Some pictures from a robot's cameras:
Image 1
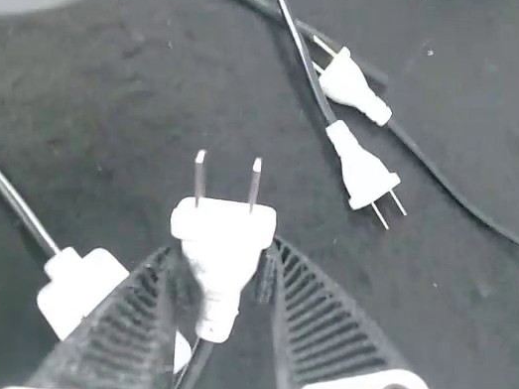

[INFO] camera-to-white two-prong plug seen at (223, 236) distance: 4 inches.
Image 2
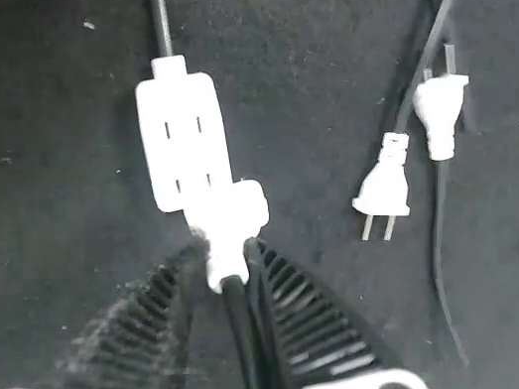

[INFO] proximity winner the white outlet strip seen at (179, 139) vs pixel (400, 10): The white outlet strip seen at (179, 139).
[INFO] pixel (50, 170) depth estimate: 7 inches.
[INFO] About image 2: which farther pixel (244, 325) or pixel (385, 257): Pixel (385, 257).
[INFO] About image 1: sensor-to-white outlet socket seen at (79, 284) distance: 6 inches.
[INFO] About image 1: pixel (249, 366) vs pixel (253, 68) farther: Pixel (253, 68).
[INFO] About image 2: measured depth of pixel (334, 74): 8 inches.
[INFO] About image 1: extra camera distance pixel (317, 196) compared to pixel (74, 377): 5 inches.
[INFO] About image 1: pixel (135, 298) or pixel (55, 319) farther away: Pixel (55, 319).
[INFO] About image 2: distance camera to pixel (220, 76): 7 inches.
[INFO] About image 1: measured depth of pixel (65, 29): 7 inches.
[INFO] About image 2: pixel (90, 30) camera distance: 6 inches.
